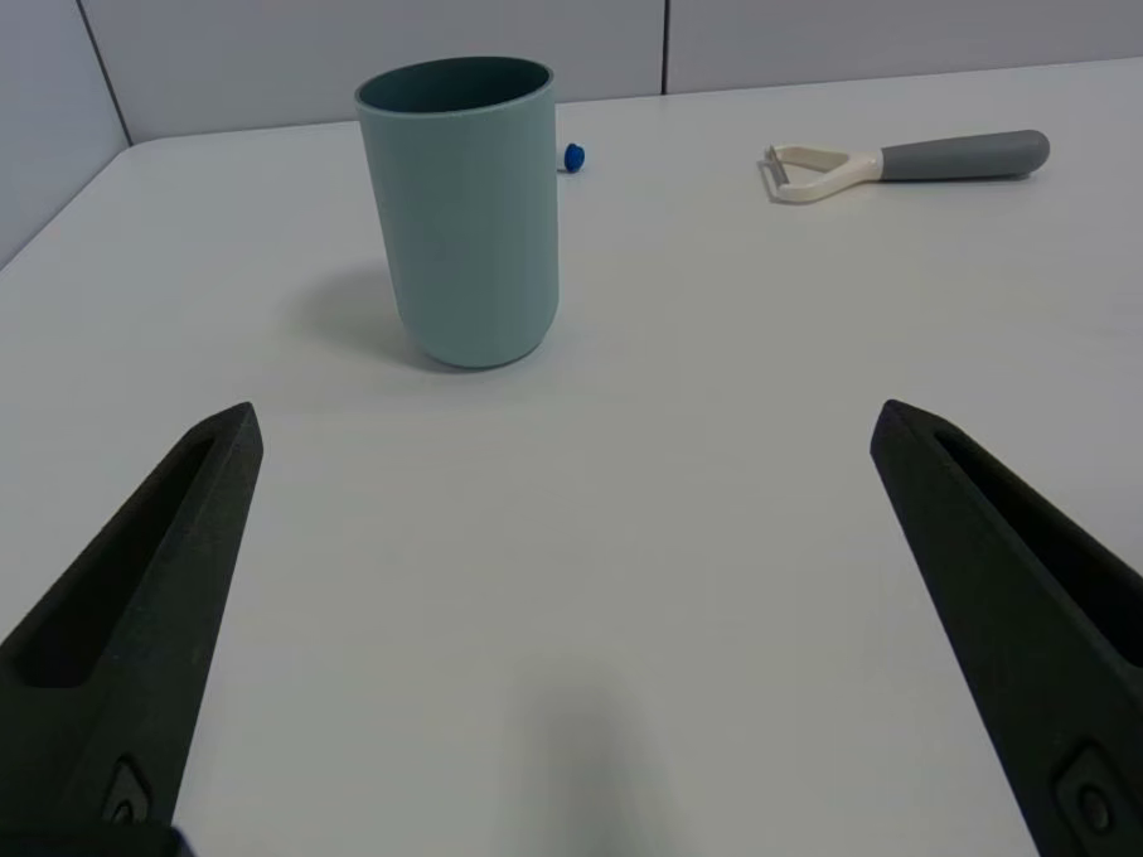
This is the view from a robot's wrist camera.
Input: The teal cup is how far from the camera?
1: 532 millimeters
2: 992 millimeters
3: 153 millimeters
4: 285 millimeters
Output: 4
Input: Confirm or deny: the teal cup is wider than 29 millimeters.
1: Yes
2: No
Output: 1
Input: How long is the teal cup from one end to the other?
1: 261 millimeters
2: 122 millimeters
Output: 2
